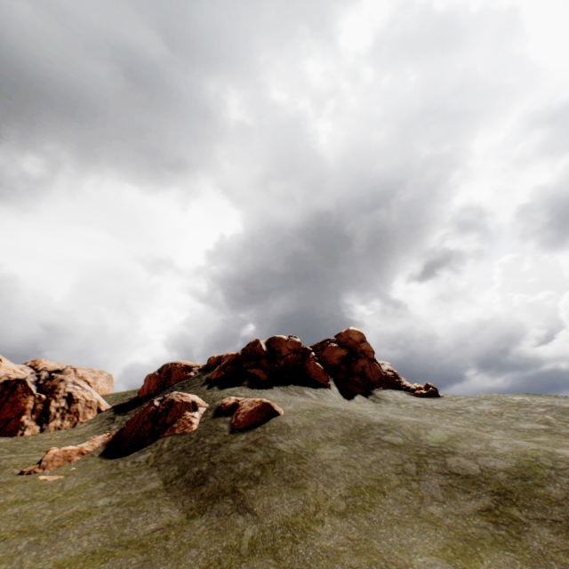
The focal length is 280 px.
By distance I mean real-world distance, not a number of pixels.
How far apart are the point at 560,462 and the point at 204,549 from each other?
14196 millimetres

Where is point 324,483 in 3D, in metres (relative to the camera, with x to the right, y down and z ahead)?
(1.60, 7.85, 11.24)

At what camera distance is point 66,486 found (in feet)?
45.1

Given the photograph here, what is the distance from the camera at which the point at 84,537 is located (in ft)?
31.8

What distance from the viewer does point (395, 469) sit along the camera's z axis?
1244cm

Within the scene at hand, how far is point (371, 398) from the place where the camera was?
28.4 metres

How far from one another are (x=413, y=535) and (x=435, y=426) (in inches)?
357

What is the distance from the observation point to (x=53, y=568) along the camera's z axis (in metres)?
8.26

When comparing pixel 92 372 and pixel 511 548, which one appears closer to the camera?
pixel 511 548

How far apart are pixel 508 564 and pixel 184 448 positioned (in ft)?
45.8

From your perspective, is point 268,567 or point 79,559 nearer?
point 268,567

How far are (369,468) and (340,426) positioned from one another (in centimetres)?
389

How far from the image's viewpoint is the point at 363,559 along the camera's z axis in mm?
7824

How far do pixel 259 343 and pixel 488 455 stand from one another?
2002cm

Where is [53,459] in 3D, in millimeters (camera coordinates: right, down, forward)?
(-13520, 10238, 16672)

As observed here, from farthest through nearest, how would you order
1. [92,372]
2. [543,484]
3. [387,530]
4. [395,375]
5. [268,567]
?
[92,372] > [395,375] > [543,484] > [387,530] > [268,567]

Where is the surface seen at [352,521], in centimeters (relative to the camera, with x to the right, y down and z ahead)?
(224, 781, 938)

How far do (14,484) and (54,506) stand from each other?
15.2ft

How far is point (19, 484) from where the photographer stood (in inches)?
563

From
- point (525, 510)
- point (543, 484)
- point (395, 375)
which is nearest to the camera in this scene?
point (525, 510)

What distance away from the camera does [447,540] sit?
867cm

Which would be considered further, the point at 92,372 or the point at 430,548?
the point at 92,372

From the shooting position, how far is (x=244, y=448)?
13.9m
